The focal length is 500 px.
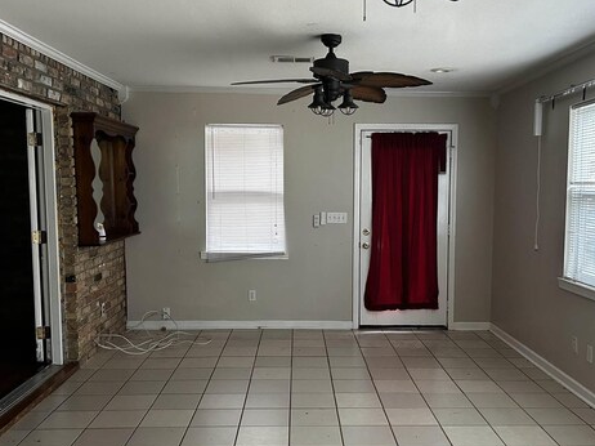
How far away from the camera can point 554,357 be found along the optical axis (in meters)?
3.84

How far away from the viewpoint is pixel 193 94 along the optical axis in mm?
5119

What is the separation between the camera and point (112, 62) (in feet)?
13.4

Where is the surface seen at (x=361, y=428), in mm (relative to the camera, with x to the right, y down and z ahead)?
(396, 1271, 3035)

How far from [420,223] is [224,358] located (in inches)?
93.9

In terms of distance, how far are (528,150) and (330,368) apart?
2.57 m

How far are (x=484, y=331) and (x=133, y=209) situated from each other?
151 inches

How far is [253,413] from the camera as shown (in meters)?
3.27

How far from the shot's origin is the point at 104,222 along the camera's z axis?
4.46 meters

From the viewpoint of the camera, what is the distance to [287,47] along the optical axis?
3548mm

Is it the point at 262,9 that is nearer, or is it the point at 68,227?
the point at 262,9

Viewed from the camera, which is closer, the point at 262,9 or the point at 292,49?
the point at 262,9

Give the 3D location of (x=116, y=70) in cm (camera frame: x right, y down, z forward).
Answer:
(-154, -130, 437)

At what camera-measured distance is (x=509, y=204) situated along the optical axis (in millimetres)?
4747

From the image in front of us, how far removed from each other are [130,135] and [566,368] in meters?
4.32

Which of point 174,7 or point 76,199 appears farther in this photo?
point 76,199

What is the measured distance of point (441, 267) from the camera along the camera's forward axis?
5200mm

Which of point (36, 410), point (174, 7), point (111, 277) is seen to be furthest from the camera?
point (111, 277)

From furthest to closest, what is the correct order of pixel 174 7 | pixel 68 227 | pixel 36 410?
pixel 68 227 > pixel 36 410 > pixel 174 7

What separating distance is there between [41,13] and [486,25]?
2616 millimetres

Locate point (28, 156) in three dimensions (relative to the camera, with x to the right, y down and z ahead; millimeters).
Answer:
(-2048, -504, 3923)

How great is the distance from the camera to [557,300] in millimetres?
3821

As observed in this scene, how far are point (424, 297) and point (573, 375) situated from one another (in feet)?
6.02
